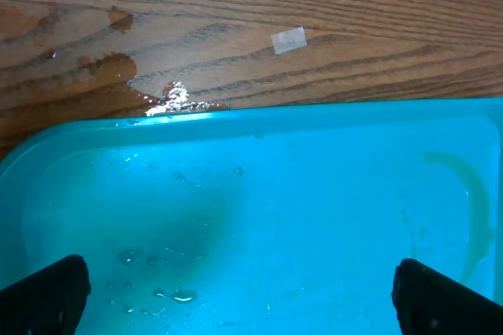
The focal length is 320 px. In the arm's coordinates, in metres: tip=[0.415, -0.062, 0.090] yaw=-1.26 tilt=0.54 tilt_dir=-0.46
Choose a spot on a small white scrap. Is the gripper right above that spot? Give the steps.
Small white scrap: at (289, 41)
Going straight down, the gripper lands at: (175, 206)
Error right in the image: about 0.074 m
Error up in the image: about 0.102 m
Image right, in the arm's axes = (cos(yaw), sin(yaw)) = (cos(-1.26), sin(-1.26)) = (0.306, -0.952)
Image up, in the arm's axes = (-sin(yaw), cos(yaw)) = (0.952, 0.306)
Move = error right * image right + error up * image up = 0.074 * (0.306, -0.952) + 0.102 * (0.952, 0.306) = (0.120, -0.039) m
New position = tip + move = (0.415, -0.062) + (0.120, -0.039) = (0.535, -0.101) m
Distance to move = sqrt(0.120^2 + (-0.039)^2) = 0.126 m
Lined up (within 0.02 m)? 0.126 >= 0.02, so no
